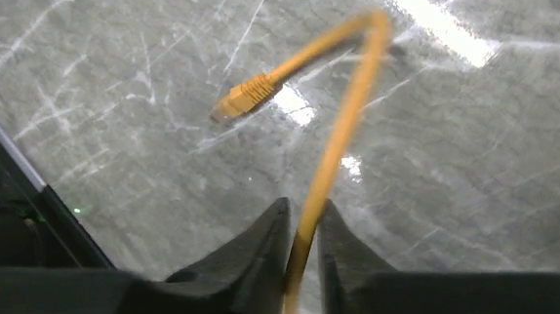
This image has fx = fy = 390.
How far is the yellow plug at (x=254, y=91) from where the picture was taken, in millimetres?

Approximately 214 millimetres.

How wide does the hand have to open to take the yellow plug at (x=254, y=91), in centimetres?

My estimate is 1.6 centimetres.

